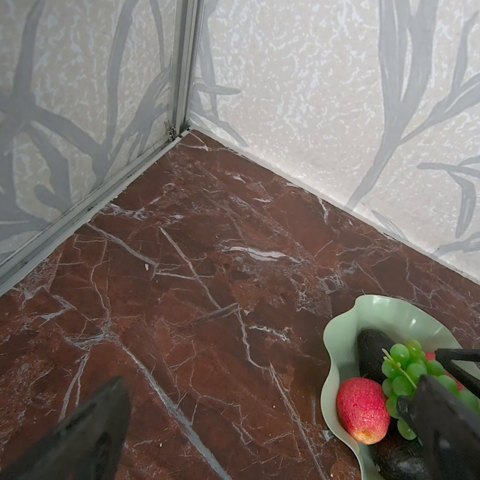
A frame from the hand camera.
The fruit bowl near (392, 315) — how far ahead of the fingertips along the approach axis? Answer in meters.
Counting only the direction the gripper points, the fruit bowl near (392, 315) is ahead of the jaw tips by 0.237 meters.

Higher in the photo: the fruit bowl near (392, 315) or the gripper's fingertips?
The fruit bowl near (392, 315) is higher in the photo.

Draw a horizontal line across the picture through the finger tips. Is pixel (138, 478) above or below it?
In the picture, pixel (138, 478) is below the finger tips.

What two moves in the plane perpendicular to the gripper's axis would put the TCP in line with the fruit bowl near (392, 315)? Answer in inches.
In the gripper frame, pointing the fingers straight at the fruit bowl near (392, 315) calls for a shift of 6.6 inches to the right and 7.4 inches down.

